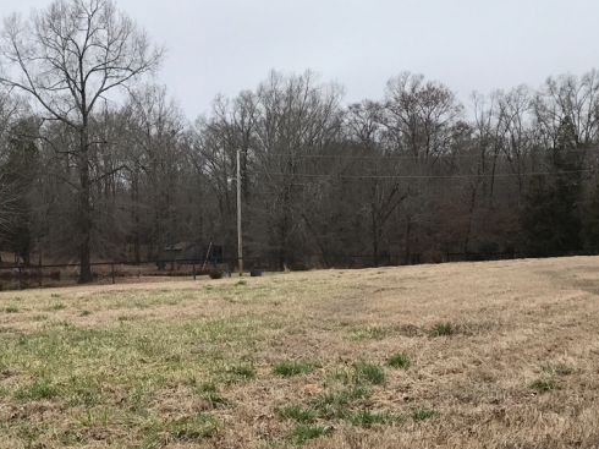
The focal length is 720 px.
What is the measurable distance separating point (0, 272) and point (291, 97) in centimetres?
3078

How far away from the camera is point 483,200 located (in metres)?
67.1

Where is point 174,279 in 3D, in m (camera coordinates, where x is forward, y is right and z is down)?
(42.60, -7.54, 3.31)

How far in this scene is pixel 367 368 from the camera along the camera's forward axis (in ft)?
32.8

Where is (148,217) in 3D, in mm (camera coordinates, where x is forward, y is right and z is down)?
(64309, -13668, -631)

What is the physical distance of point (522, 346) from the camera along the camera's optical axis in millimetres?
11955

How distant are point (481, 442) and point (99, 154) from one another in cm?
4663

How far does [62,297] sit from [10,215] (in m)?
28.6

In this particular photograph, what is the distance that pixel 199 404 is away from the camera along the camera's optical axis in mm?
8128

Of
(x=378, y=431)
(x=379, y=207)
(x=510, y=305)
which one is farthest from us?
(x=379, y=207)

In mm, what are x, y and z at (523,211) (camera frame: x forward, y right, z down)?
(61775, 18485, -1008)

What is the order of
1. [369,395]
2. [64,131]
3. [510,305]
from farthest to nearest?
1. [64,131]
2. [510,305]
3. [369,395]

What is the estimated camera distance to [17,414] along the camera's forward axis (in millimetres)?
7564

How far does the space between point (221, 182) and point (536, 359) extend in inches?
2284

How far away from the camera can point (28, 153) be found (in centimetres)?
5473

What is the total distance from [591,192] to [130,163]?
126 feet

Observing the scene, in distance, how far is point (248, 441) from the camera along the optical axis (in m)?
6.96

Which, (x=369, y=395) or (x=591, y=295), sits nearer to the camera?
(x=369, y=395)

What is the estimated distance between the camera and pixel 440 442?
6906 millimetres

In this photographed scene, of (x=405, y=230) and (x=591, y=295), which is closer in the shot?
(x=591, y=295)

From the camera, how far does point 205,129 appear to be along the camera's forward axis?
70.2 m

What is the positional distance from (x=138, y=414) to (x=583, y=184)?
61.6 m

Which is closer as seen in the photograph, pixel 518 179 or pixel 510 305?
pixel 510 305
